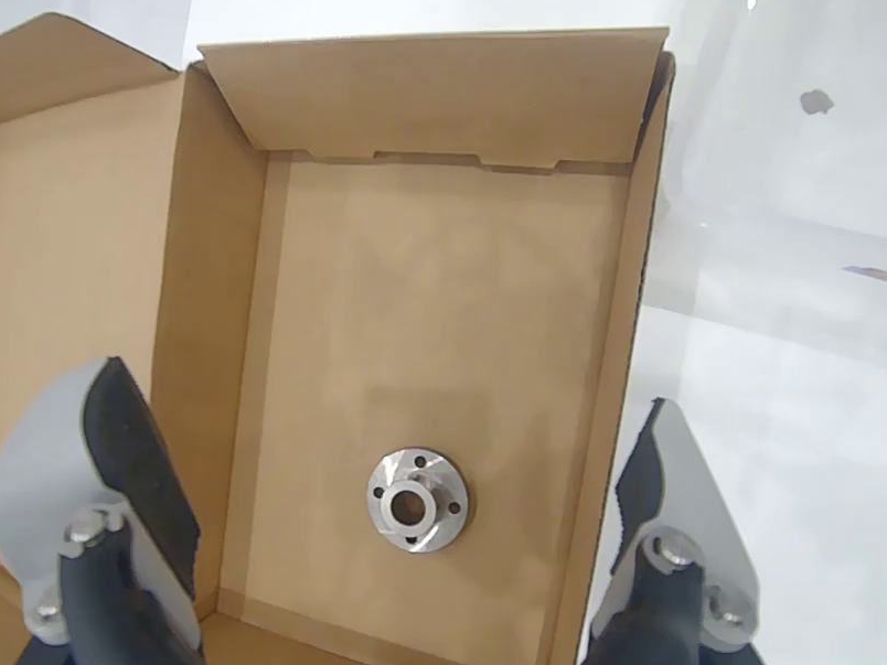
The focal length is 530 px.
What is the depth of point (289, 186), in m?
0.30
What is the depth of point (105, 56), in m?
0.24
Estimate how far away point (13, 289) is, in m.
0.33
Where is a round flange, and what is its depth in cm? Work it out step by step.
Location: (419, 506)
Edges: (405, 448), (430, 551)
Size in pixels = √((430 − 405)² + (551 − 448)²) = 106 px
Real size ≈ 5.5 cm
Depth = focal length × real size / size in pixels = 530 × 5.5 / 106 = 27.5 cm
